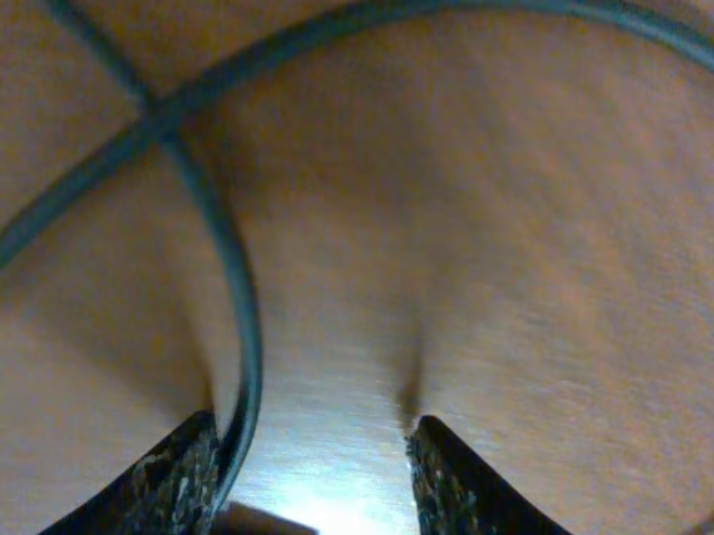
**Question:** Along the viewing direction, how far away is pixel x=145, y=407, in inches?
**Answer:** 3.8 in

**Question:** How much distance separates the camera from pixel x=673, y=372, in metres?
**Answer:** 0.119 m

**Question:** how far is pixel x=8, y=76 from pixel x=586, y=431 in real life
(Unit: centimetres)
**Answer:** 14.1 cm

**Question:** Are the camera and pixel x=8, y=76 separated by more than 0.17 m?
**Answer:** no

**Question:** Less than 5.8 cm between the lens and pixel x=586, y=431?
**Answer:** no

